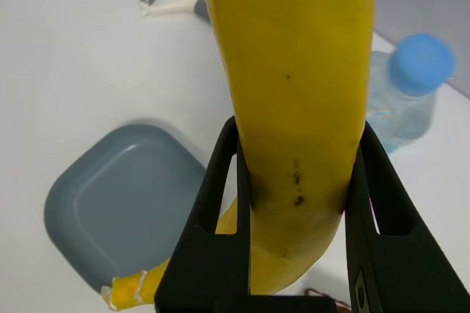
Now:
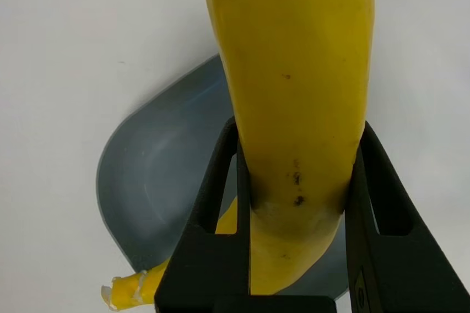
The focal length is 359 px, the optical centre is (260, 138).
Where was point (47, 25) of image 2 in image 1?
[15, 133]
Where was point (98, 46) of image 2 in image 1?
[47, 141]
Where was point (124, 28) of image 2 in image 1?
[62, 128]
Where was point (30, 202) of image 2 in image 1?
[5, 241]
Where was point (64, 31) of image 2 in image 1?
[26, 135]
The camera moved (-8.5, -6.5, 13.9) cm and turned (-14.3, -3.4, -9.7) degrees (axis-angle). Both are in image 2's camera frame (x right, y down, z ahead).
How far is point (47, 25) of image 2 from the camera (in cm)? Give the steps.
Same point in image 1: (15, 133)
Lens distortion: small
Without the rotation = (15, 133) rotated by (14.3, 3.4, 9.7) degrees = (46, 3)
Disparity in y = 3 - 25 = -22 px
Pixels from centre = 3 - 138 = -135 px
Depth = (focal length * move down - pixels from centre * move ahead) / disparity = (359 * (-6.5) - (-135) * 13.9) / (-22) = (-2333.5 - (-1876.5)) / (-22) = -457 / (-22) = 20.8 cm
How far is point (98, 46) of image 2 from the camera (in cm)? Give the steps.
Same point in image 1: (47, 141)
Lens distortion: small
Without the rotation = (47, 141) rotated by (14.3, 3.4, 9.7) degrees = (77, 16)
Disparity in y = 16 - 46 = -30 px
Pixels from centre = 16 - 138 = -122 px
Depth = (focal length * move down - pixels from centre * move ahead) / disparity = (359 * (-6.5) - (-122) * 13.9) / (-30) = (-2333.5 - (-1695.8)) / (-30) = -637.7 / (-30) = 21.3 cm
